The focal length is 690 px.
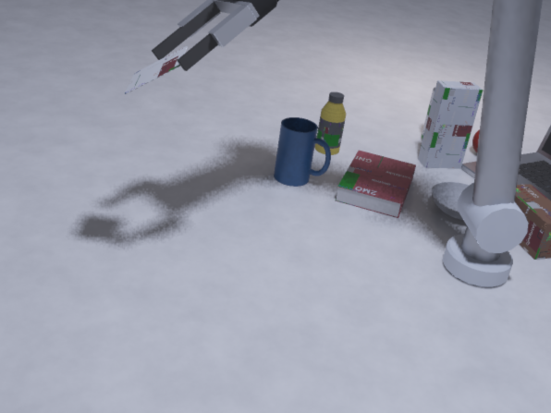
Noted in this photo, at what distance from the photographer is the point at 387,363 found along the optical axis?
0.885 m

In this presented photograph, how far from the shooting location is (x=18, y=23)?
1.849 m

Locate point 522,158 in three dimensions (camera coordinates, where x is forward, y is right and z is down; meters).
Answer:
(1.472, 0.535, -0.104)

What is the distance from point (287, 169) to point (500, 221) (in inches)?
15.79

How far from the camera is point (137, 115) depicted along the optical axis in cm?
144.2

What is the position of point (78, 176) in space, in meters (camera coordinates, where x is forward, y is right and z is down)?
(1.196, -0.339, -0.053)

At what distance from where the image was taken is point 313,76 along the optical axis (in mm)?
1790

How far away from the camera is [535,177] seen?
139.2cm

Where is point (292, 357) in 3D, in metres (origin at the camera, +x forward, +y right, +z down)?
(0.875, 0.022, 0.189)

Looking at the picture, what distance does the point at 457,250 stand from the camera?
1072 mm

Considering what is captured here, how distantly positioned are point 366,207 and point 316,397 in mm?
471

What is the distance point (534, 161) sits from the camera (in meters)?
1.467

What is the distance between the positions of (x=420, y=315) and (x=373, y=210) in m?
0.283

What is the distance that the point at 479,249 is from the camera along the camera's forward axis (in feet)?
3.436

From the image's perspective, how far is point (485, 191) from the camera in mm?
1000
